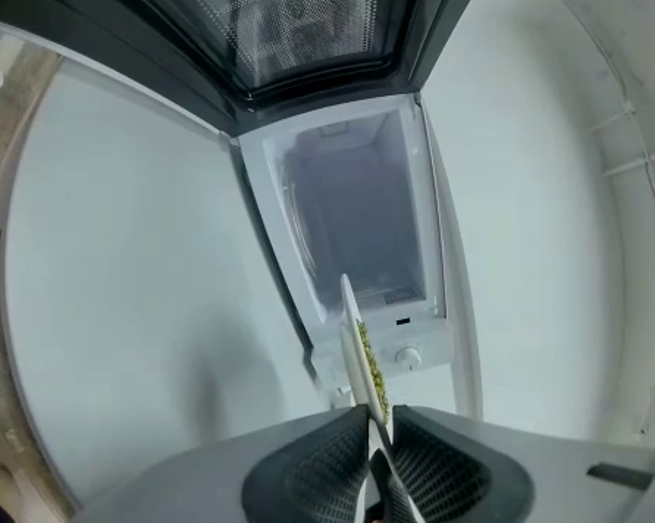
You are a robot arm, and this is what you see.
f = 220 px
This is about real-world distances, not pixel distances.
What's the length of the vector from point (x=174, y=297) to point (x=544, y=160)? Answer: 71.1 in
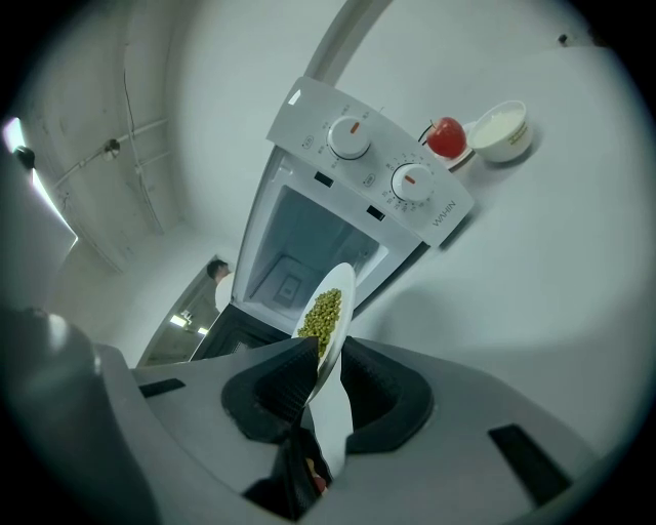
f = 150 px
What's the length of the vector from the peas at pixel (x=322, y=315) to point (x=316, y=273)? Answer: 16.7 in
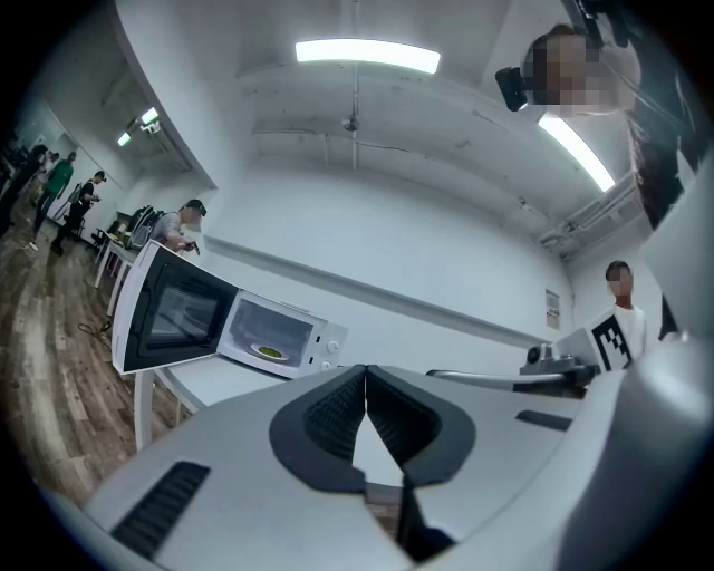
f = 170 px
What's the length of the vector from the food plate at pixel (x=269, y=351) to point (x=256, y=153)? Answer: 125.0 in
